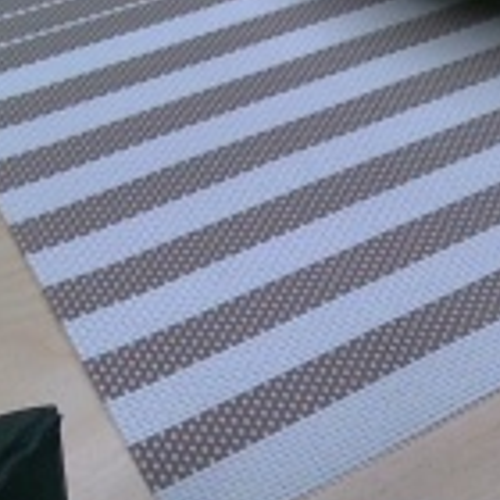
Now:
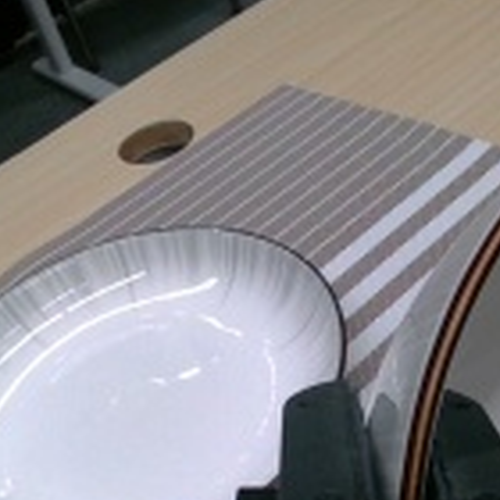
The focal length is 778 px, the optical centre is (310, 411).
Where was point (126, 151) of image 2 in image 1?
out of view
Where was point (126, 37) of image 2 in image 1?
out of view
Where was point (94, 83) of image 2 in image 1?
out of view
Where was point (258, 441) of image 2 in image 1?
out of view
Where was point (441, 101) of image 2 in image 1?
out of view
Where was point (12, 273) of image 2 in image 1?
out of view
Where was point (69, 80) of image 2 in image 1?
out of view
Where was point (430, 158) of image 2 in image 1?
out of view
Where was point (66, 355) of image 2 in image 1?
out of view
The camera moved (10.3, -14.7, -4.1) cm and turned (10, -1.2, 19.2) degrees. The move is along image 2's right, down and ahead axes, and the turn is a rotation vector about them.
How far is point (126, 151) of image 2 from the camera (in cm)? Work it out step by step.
Match in image 1: out of view, so can't triangulate
Depth ≈ 50.4 cm
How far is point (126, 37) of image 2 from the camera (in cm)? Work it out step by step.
Match in image 1: out of view, so can't triangulate
Depth ≈ 219.9 cm
